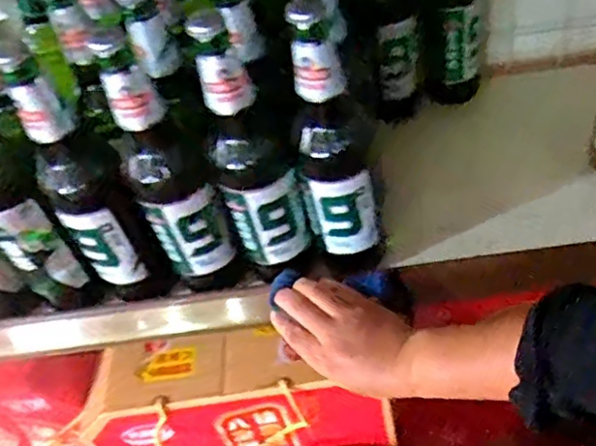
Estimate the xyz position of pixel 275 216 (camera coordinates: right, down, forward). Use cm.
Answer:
(-1.8, -0.5, 55.3)

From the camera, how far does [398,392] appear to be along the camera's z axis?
0.532m

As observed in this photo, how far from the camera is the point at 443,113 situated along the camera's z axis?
762mm

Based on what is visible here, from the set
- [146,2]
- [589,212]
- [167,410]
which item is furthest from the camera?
[167,410]

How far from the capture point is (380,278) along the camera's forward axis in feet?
1.925

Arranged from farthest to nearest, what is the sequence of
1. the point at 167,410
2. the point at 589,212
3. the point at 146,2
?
the point at 167,410
the point at 589,212
the point at 146,2

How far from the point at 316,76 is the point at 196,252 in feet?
0.656

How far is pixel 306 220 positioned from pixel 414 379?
0.560 ft

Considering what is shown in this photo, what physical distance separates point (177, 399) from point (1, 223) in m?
0.251

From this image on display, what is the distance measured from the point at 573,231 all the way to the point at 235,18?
37.2 cm

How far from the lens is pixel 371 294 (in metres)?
0.579

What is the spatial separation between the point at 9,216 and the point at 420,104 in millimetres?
453

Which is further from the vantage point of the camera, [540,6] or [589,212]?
[540,6]

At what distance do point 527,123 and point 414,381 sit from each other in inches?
14.80

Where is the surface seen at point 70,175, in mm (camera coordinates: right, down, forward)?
(-181, -37, 545)

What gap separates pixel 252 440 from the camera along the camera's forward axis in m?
0.737

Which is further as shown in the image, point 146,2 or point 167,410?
point 167,410

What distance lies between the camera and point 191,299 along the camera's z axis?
0.639 meters

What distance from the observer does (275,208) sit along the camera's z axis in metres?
0.562

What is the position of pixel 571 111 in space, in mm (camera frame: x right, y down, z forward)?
(313, -128, 709)

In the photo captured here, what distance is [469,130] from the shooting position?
767 millimetres

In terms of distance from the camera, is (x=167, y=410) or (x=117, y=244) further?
(x=167, y=410)

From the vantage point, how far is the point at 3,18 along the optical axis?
2.365 ft
